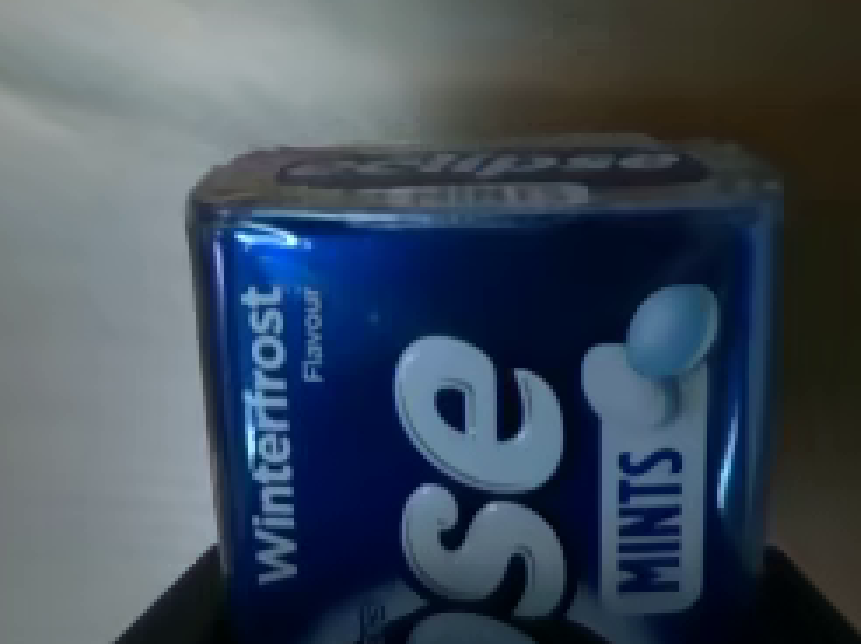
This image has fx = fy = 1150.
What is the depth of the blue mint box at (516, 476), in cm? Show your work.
Physical size: about 3.6 cm
Edge pixels: (215, 476), (764, 476)
Size in pixels = 764 - 215 = 549 px
Depth = focal length * physical size / size in pixels = 1150 * 3.6 / 549 = 7.5 cm
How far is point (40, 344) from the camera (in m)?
0.159
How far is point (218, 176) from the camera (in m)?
0.079
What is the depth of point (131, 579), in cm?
16.4
